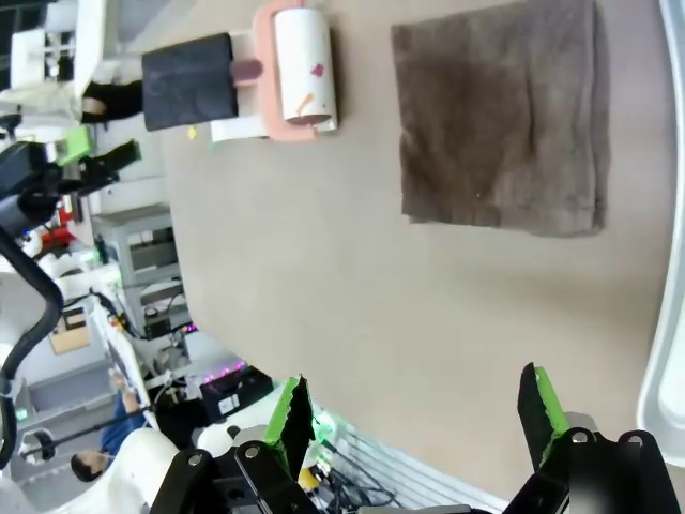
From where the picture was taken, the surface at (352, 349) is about 42.5 cm away.
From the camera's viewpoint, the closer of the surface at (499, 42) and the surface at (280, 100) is the surface at (499, 42).
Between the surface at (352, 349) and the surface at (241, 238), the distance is 22.9 cm.
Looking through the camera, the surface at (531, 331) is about 26.9 cm away.
